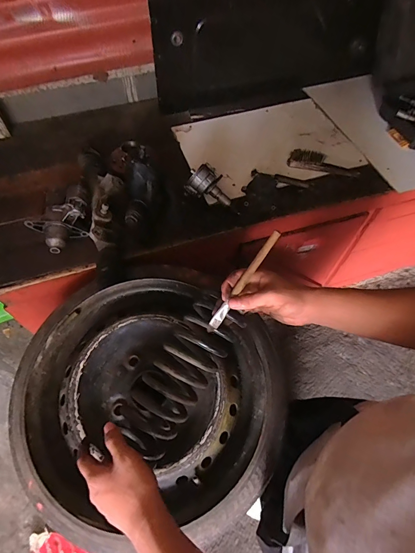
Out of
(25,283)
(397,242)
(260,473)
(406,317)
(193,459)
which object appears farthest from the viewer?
(397,242)

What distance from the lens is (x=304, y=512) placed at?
35.4 centimetres

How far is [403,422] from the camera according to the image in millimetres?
296

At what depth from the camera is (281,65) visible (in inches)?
43.45

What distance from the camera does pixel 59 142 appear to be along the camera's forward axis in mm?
1026

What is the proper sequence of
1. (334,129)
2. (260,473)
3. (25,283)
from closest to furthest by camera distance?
(260,473)
(25,283)
(334,129)

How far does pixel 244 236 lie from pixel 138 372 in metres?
0.51

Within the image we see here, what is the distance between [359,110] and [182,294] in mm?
938

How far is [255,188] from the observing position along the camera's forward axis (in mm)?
852

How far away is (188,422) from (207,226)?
1.751 feet

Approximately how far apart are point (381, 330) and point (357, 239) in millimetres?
839

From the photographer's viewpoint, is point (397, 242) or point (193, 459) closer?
point (193, 459)

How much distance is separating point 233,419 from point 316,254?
2.450ft

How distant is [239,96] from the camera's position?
45.01 inches

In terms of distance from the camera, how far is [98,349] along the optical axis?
21.51 inches

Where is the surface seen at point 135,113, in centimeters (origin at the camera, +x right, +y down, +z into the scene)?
(-23.1, -52.4, 103.4)

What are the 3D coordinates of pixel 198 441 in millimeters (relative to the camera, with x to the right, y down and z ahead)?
(-15, 255, 496)

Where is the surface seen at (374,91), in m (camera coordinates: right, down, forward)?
(0.576, -0.639, 1.110)

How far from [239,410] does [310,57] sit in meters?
1.14

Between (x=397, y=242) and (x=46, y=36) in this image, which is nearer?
(x=46, y=36)

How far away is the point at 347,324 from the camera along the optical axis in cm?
42.3

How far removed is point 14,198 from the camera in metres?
0.92

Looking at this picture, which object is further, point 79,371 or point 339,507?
point 79,371
